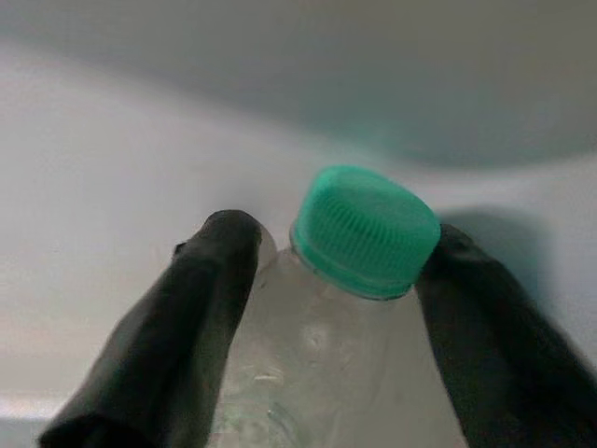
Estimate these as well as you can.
dist the spot at (472, 252) to the spot at (349, 254) (mm): 24
dist the spot at (223, 207) to the spot at (383, 148) (mm): 47
dist the spot at (279, 147) to the spot at (455, 399) (mm): 69
camera depth of the spot at (385, 263) (mm): 78
farther from lens, the spot at (279, 147) or the spot at (472, 252): spot at (279, 147)
which nearer the spot at (383, 148) vs the spot at (455, 399): spot at (455, 399)
the spot at (223, 207) depth (mm): 106
